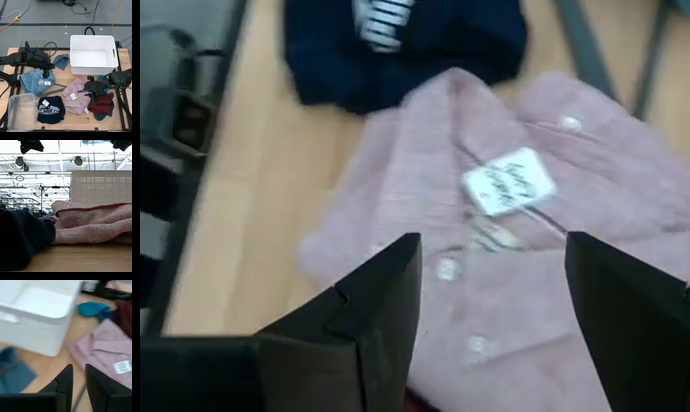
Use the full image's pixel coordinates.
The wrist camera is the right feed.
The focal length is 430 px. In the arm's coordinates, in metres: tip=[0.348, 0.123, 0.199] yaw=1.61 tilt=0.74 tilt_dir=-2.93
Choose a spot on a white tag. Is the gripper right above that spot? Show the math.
White tag: at (509, 181)
Spot straight below the gripper: (508, 299)
Error right in the picture ≈ 0.004 m
Error up in the picture ≈ 0.072 m
Picture right, in the arm's axes = (cos(yaw), sin(yaw)) = (cos(1.61), sin(1.61)) = (-0.039, 0.999)
Picture up, in the arm's axes = (-sin(yaw), cos(yaw)) = (-0.999, -0.039)
Move = error right × picture right + error up × picture up = 0.004 × (-0.039, 0.999) + 0.072 × (-0.999, -0.039) = (-0.072, 0.001) m
Goal = tip + move = (0.348, 0.123) + (-0.072, 0.001) = (0.276, 0.124) m
Length of the move = √((-0.072)² + 0.001²) = 0.072 m
Lined up (within 0.02 m)? 0.072 ≥ 0.02, so no
